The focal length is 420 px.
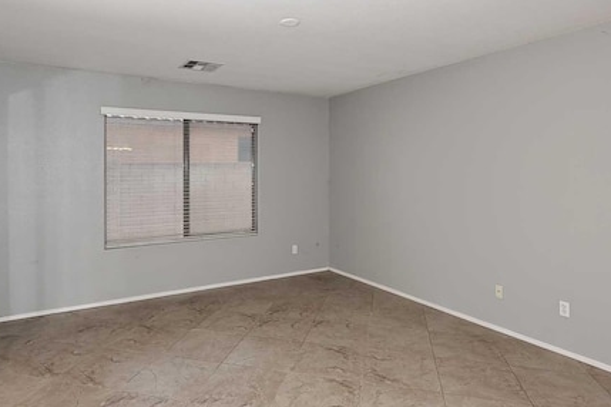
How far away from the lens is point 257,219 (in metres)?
5.35

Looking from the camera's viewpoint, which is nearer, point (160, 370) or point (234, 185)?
point (160, 370)

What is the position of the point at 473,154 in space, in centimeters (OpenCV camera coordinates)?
(154, -47, 400)

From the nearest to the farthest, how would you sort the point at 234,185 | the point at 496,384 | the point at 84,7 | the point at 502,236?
the point at 84,7
the point at 496,384
the point at 502,236
the point at 234,185

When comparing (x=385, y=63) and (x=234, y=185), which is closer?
(x=385, y=63)

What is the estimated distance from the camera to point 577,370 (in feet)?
10.5

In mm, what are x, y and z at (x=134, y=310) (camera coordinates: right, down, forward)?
(-1701, 1051, 4188)

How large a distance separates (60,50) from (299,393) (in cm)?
328

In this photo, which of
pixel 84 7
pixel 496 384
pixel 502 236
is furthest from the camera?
pixel 502 236

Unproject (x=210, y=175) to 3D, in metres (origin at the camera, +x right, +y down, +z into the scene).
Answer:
(-1.15, -0.34, 4.97)

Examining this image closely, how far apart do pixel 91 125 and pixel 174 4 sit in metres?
2.20

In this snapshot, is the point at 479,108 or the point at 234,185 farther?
the point at 234,185

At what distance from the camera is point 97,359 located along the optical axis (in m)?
3.15

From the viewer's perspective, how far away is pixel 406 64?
4069 millimetres

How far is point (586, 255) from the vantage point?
327cm

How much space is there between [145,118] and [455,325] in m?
3.70

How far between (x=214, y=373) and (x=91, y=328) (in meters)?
1.46

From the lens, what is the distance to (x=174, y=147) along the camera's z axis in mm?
4659

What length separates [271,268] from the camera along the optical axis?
18.1ft

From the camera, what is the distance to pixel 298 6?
252cm

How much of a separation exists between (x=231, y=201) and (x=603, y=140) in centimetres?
367

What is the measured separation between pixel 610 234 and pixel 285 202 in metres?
3.42

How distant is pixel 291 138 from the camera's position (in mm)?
5521
